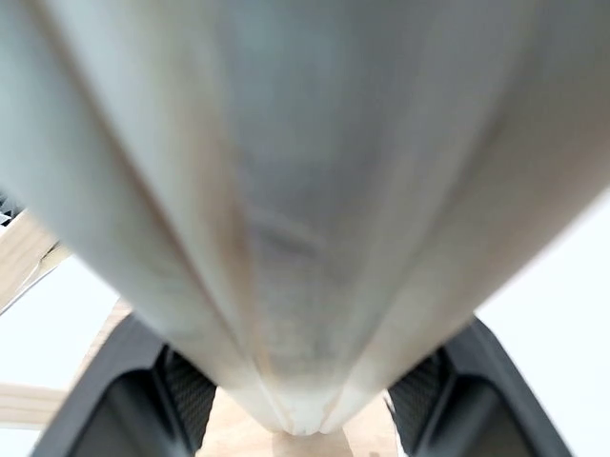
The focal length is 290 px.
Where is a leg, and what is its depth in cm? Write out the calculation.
Position in the image: (286, 189)
Edges: (40, 218), (575, 218)
Size in the image = 575 - 40 = 535 px
Real size ≈ 7.4 cm
Depth = focal length × real size / size in the image = 290 × 7.4 / 535 = 4.0 cm
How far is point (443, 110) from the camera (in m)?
0.032
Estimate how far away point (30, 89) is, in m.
0.032
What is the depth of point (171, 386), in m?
0.056
